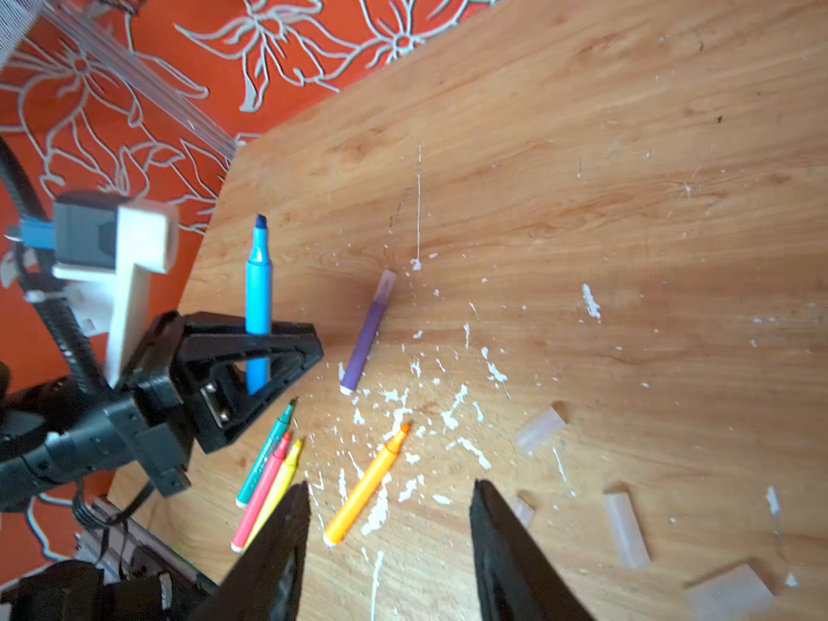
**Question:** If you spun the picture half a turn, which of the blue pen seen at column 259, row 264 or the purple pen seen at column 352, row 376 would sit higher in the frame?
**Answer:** the purple pen

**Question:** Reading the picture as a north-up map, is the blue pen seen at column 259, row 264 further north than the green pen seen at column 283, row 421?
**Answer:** yes

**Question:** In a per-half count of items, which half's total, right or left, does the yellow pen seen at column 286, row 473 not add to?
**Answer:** right

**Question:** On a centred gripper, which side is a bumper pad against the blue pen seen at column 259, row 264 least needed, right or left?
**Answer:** right

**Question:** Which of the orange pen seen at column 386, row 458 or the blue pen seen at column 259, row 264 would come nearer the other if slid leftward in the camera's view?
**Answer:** the orange pen

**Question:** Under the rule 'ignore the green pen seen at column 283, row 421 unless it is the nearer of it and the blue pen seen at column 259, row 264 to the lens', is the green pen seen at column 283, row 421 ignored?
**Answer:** yes

